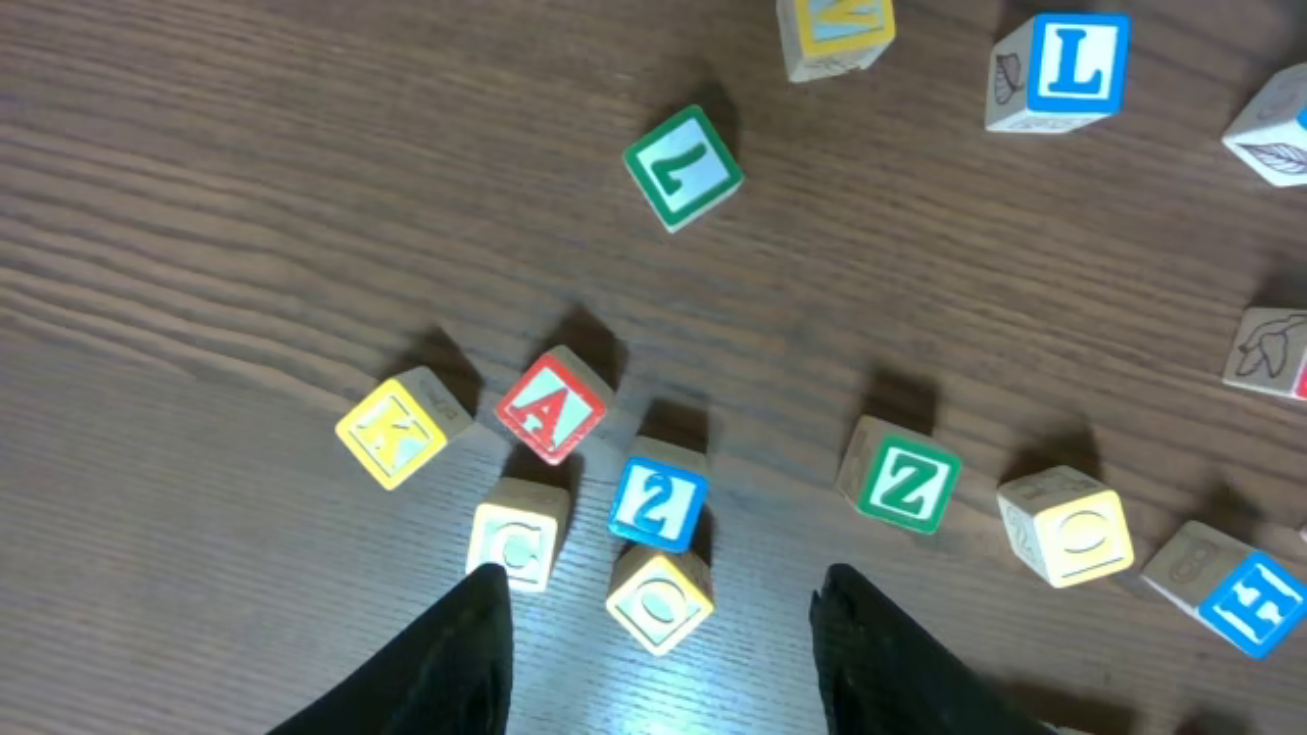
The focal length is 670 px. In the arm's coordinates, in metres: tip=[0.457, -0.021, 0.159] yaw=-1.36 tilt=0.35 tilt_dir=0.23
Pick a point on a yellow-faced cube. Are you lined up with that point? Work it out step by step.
Yellow-faced cube: at (660, 593)
Going straight down, the gripper lands at: (659, 409)
Offset right in the image ≈ 0.001 m
Offset up in the image ≈ -0.063 m
Image right, in the arm's axes = (cos(yaw), sin(yaw)) = (cos(-1.36), sin(-1.36)) = (0.209, -0.978)
Image up, in the arm's axes = (-sin(yaw), cos(yaw)) = (0.978, 0.209)
Move = offset right * image right + offset up * image up = 0.001 * (0.209, -0.978) + (-0.063) * (0.978, 0.209) = (-0.061, -0.014) m
Goal = tip + move = (0.457, -0.021) + (-0.061, -0.014) = (0.396, -0.035) m
Length of the move = sqrt((-0.061)^2 + (-0.014)^2) = 0.063 m
Lined up (within 0.02 m)? 0.063 >= 0.02, so no
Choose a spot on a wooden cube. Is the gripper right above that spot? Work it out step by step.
Wooden cube: at (1058, 509)
Going straight down, the gripper lands at: (659, 409)
Offset right in the image ≈ 0.139 m
Offset up in the image ≈ -0.029 m
Image right, in the arm's axes = (cos(yaw), sin(yaw)) = (cos(-1.36), sin(-1.36)) = (0.209, -0.978)
Image up, in the arm's axes = (-sin(yaw), cos(yaw)) = (0.978, 0.209)
Move = offset right * image right + offset up * image up = 0.139 * (0.209, -0.978) + (-0.029) * (0.978, 0.209) = (0.001, -0.142) m
Goal = tip + move = (0.457, -0.021) + (0.001, -0.142) = (0.458, -0.163) m
Length of the move = sqrt(0.001^2 + (-0.142)^2) = 0.142 m
Lined up (within 0.02 m)? 0.142 >= 0.02, so no
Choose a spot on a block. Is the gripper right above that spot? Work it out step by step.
Block: at (1058, 64)
Going straight down, the gripper lands at: (659, 409)
Offset right in the image ≈ 0.127 m
Offset up in the image ≈ 0.118 m
Image right, in the arm's axes = (cos(yaw), sin(yaw)) = (cos(-1.36), sin(-1.36)) = (0.209, -0.978)
Image up, in the arm's axes = (-sin(yaw), cos(yaw)) = (0.978, 0.209)
Move = offset right * image right + offset up * image up = 0.127 * (0.209, -0.978) + 0.118 * (0.978, 0.209) = (0.142, -0.100) m
Goal = tip + move = (0.457, -0.021) + (0.142, -0.100) = (0.599, -0.121) m
Length of the move = sqrt(0.142^2 + (-0.100)^2) = 0.174 m
Lined up (within 0.02 m)? 0.174 >= 0.02, so no
